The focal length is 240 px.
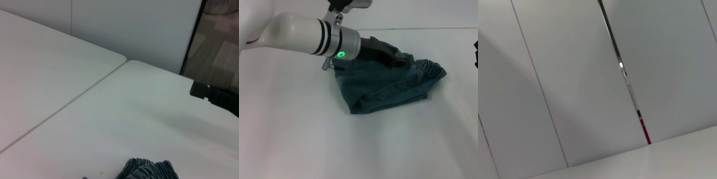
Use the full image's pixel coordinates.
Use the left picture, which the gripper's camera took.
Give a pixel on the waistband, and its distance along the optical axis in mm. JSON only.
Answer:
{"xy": [149, 171], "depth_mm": 346}

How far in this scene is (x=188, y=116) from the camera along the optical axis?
510 mm

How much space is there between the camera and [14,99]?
480 millimetres

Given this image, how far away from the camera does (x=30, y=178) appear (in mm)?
342

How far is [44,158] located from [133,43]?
47.2 cm

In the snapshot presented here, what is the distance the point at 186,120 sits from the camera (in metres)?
0.498

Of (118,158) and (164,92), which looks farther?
(164,92)

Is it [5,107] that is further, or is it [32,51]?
[32,51]

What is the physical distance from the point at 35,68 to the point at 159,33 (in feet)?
1.155

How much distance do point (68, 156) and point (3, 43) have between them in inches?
17.57

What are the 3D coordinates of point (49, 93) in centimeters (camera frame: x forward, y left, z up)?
(51.1, 14.7, -0.9)

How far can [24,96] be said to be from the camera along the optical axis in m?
0.493

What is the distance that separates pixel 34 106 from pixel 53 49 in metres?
0.262

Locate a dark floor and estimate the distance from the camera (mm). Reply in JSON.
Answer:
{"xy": [228, 41], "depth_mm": 2753}

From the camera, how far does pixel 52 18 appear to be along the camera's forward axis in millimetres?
827

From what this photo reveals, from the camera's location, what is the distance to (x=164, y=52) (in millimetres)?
717

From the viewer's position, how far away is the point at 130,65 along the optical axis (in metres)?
0.670

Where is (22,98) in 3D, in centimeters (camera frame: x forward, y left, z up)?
(48.5, 19.2, -1.9)
